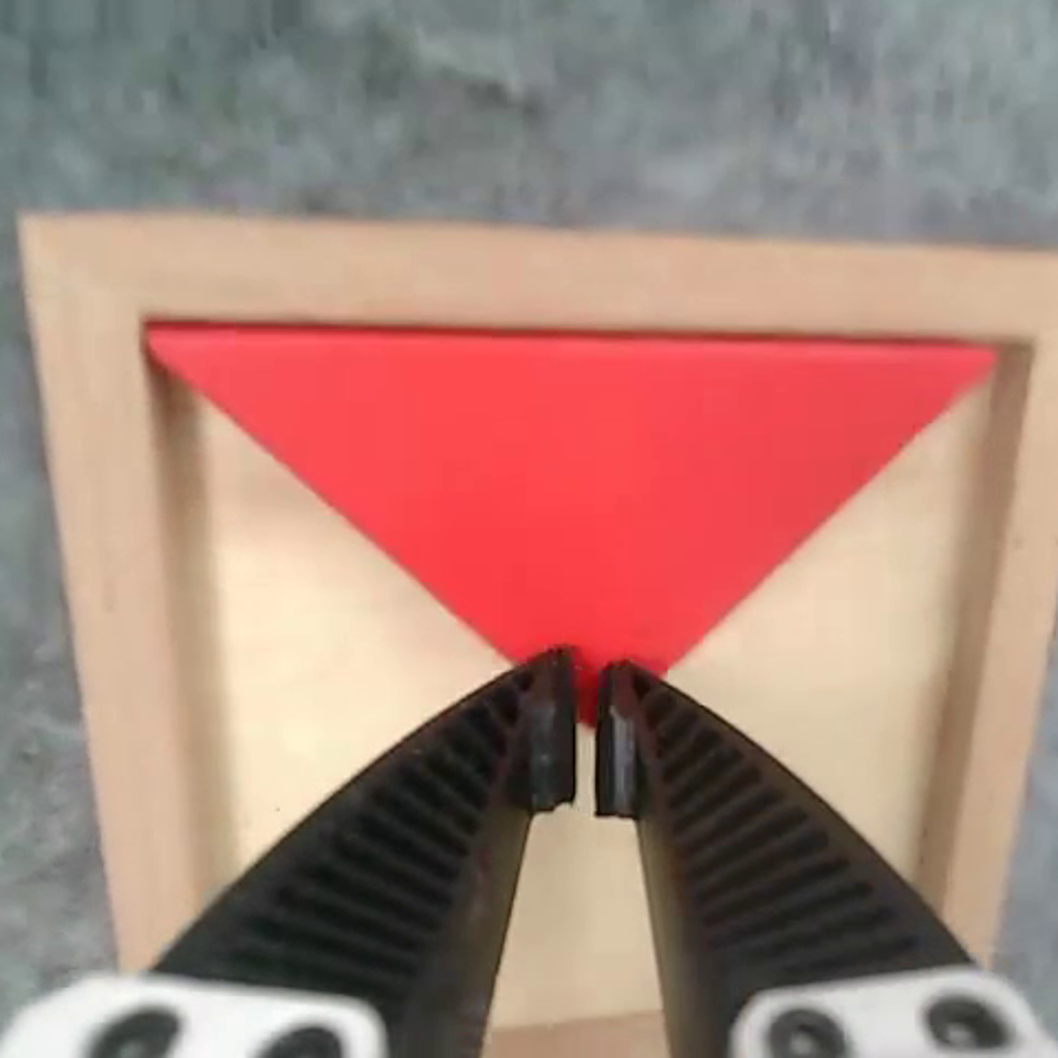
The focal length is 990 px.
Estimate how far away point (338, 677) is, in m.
0.126
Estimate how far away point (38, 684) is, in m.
0.120
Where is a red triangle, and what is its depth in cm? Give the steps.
Position in the image: (591, 494)
Edge pixels: (562, 641), (570, 335)
Apparent span = √((570 - 562)² + (641 - 335)²) = 306 px
Actual span ≈ 4.0 cm
Depth = focal length × actual span / apparent span = 990 × 4.0 / 306 = 12.9 cm
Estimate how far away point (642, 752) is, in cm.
10.8
